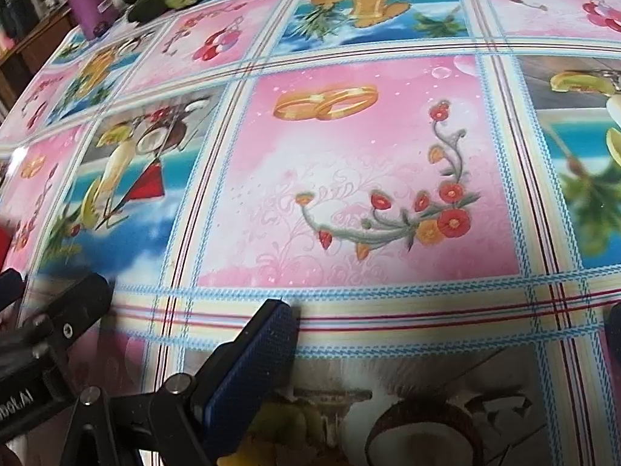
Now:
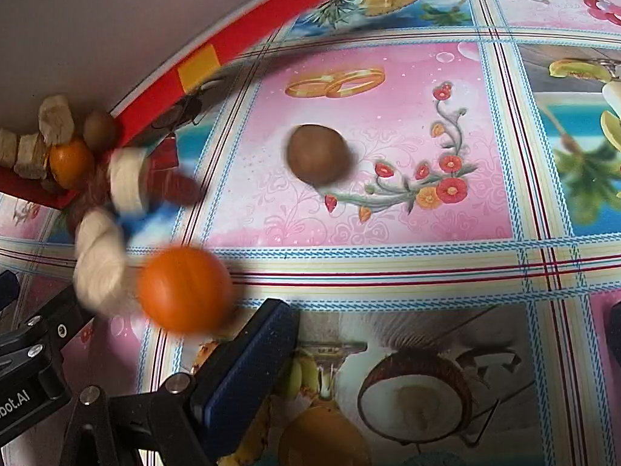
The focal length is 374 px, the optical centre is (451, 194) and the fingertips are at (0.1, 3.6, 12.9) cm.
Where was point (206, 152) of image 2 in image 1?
[192, 181]
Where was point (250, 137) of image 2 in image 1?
[238, 165]
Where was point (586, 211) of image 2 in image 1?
[595, 240]
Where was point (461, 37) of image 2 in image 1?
[457, 50]
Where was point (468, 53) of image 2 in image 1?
[464, 67]
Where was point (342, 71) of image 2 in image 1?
[332, 89]
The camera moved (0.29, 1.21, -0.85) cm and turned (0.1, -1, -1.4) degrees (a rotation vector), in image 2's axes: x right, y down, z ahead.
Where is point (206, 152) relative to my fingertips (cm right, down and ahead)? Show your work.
Same point in image 1: (192, 181)
Lens distortion: too large to triangulate
Estimated depth ≈ 15.6 cm
Right of the camera ≈ -12.2 cm
Down from the camera ≈ -2.1 cm
Offset = (right, down, depth) - fingertips = (-12.2, -2.1, 15.6) - (0.1, 3.6, 12.9) = (-12.3, -5.7, 2.7) cm
Would the fingertips close on that exact spot? no
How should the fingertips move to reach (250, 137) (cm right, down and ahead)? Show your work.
Same point in image 1: (238, 165)
Lens distortion: too large to triangulate
Estimated depth ≈ 16.1 cm
Right of the camera ≈ -9.8 cm
Down from the camera ≈ -2.8 cm
Offset = (right, down, depth) - fingertips = (-9.8, -2.8, 16.1) - (0.1, 3.6, 12.9) = (-9.9, -6.4, 3.2) cm
Would the fingertips close on that exact spot? no
